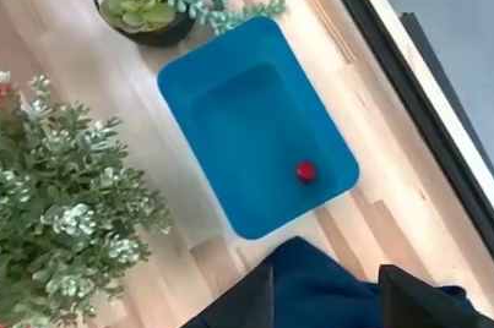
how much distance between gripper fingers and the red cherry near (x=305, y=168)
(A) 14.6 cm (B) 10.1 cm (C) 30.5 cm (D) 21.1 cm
C
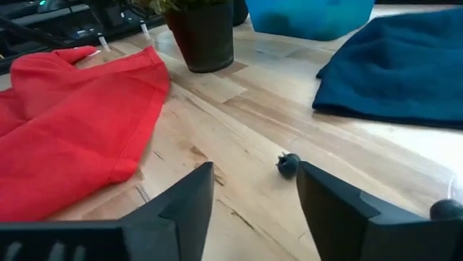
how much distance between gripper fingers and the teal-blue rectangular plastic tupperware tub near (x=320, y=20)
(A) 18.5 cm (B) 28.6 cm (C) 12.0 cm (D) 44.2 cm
B
